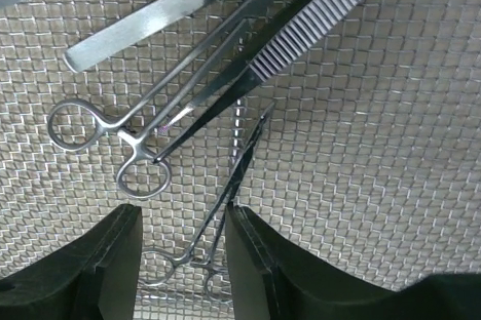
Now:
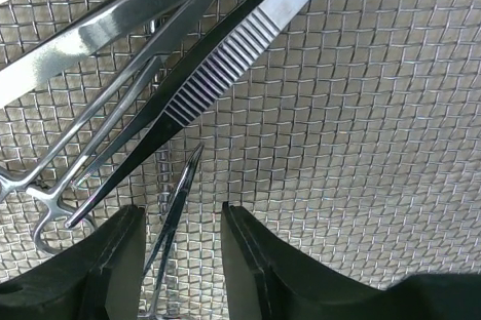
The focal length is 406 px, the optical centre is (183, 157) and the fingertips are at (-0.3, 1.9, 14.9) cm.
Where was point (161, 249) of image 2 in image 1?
[225, 201]
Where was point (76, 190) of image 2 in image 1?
[158, 138]
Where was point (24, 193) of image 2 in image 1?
[114, 136]
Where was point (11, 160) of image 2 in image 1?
[108, 105]
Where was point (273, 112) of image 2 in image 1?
[343, 78]
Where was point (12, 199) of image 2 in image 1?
[103, 141]
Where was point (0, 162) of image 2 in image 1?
[98, 106]
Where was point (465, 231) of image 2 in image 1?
out of view
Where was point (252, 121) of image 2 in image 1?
[322, 86]
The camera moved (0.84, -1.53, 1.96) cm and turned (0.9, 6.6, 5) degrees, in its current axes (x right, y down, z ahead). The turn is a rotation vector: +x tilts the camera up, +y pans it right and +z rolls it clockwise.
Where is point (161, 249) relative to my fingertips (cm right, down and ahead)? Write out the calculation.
Match in image 1: (225, 201)
Lens distortion: small
Corrected for the turn = (225, 201) rotated by (-0.9, -6.6, -5) degrees = (182, 205)
Shift in y = 205 - 249 = -44 px
Pixels from centre = 205 - 157 = 48 px
Depth = (focal length · move down - pixels from centre · move ahead) / shift = (406 · (-1.53) - 48 · 1.96) / (-44) = (-621.18 - 94.08) / (-44) = -715.26 / (-44) = 16.3 cm
Right of the camera = (x - centre x) · depth / focal length = (161 - 183) · 16.3 / 406 = -0.9 cm
Down from the camera = (y - centre y) · depth / focal length = (249 - 157) · 16.3 / 406 = 3.7 cm
From the fingertips = (right, down, depth) - fingertips = (-0.9, 3.7, 16.3) - (-0.3, 1.9, 14.9) = (-0.6, 1.8, 1.4) cm
Between the fingers? no
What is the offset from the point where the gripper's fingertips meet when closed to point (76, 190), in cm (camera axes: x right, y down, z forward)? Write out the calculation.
Match in image 1: (158, 138)
Lens distortion: small
Corrected for the turn = (158, 138) rotated by (-0.9, -6.6, -5) degrees = (109, 149)
Shift in y = 149 - 190 = -41 px
Pixels from centre = 149 - 157 = -8 px
Depth = (focal length · move down - pixels from centre · move ahead) / shift = (406 · (-1.53) - (-8) · 1.96) / (-41) = (-621.18 - (-15.68)) / (-41) = -605.5 / (-41) = 14.8 cm
Right of the camera = (x - centre x) · depth / focal length = (76 - 183) · 14.8 / 406 = -3.9 cm
Down from the camera = (y - centre y) · depth / focal length = (190 - 157) · 14.8 / 406 = 1.2 cm
From the fingertips = (right, down, depth) - fingertips = (-3.9, 1.2, 14.8) - (-0.3, 1.9, 14.9) = (-3.6, -0.7, -0.1) cm
Between the fingers? maybe
